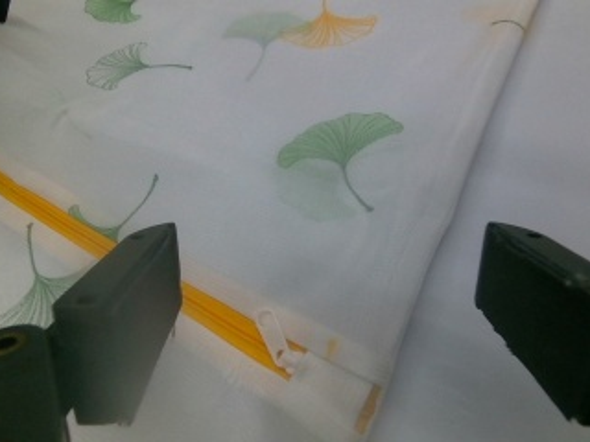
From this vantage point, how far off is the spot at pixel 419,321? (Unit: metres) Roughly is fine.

0.13 m

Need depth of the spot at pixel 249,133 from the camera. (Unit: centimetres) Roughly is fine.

20 cm

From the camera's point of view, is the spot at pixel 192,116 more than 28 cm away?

no

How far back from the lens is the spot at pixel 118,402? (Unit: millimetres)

70 mm

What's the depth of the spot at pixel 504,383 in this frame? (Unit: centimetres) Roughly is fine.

12 cm

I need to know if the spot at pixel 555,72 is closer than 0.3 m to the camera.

yes

